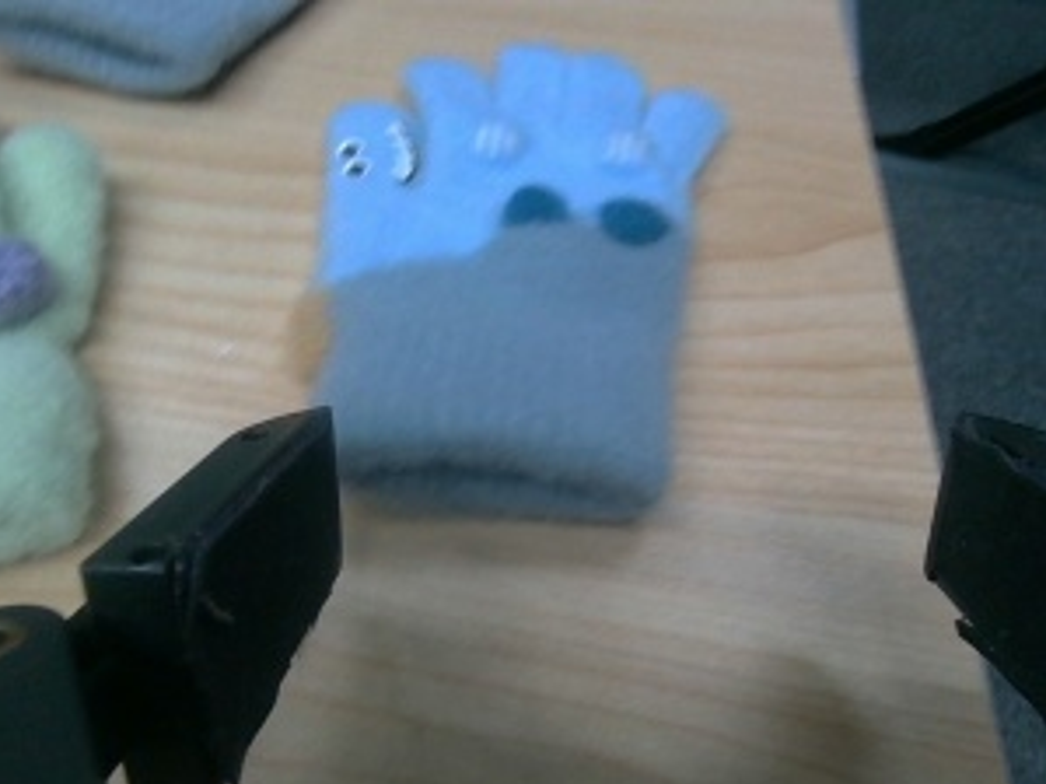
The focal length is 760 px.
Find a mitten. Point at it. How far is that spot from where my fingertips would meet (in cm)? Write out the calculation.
Where the fingertips would meet: at (618, 463), depth ~ 11.2 cm
Mitten: at (512, 208), depth ~ 15.0 cm
Ahead = object depth - fingertip depth = 15.0 - 11.2 = 3.8 cm
Right of the fingertips ~ -1.8 cm
Down from the fingertips ~ -4.8 cm
Straight-line distance = sqrt(ahead**2 + right**2 + down**2) = sqrt(3.8**2 + (-1.8)**2 + (-4.8)**2) = 6.4 cm
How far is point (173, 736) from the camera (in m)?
0.064
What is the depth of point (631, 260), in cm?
14.1
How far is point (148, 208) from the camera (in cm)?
15.8
